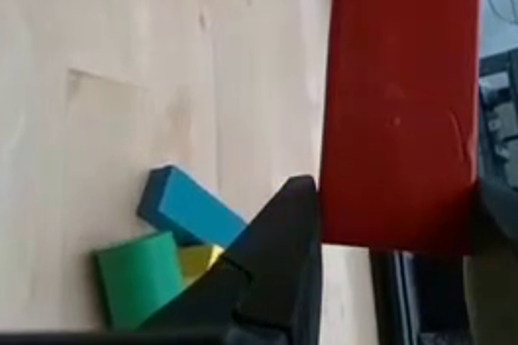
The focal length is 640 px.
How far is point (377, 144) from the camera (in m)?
0.104
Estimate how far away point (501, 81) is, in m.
2.951
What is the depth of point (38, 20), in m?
0.260
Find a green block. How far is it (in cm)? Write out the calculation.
Position in the image: (140, 273)
Edges: (103, 289), (182, 273)
Size in the image = sqrt((182 - 103)^2 + (289 - 273)^2) = 81 px
Real size: about 3.1 cm
Distance = focal length * real size / size in the image = 640 * 3.1 / 81 = 24.5 cm
